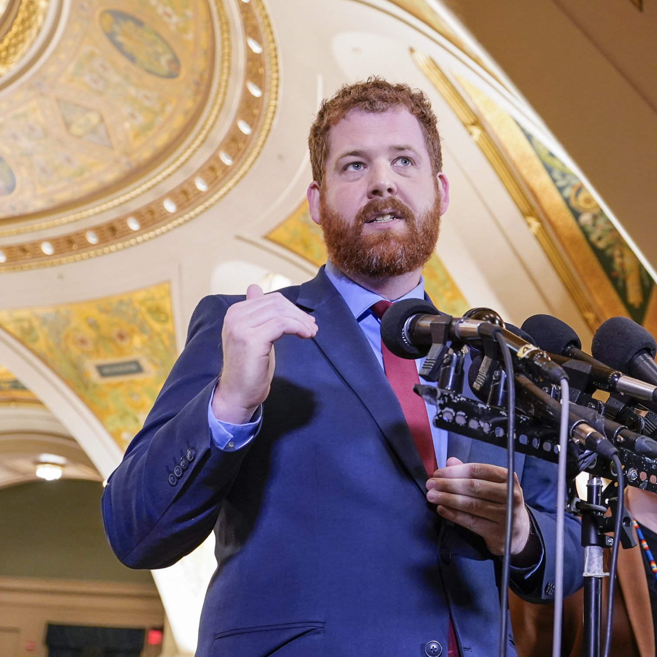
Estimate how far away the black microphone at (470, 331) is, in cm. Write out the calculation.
Opposite edges: (381, 322), (559, 380)
Physical size across the line of sight ~ 25.9 cm
Size in the image = sqrt((559 - 381)**2 + (380 - 322)**2) = 187 px
Focal length ~ 860 px
Depth = focal length * physical size / size in the image = 860 * 25.9 / 187 = 119.1 cm
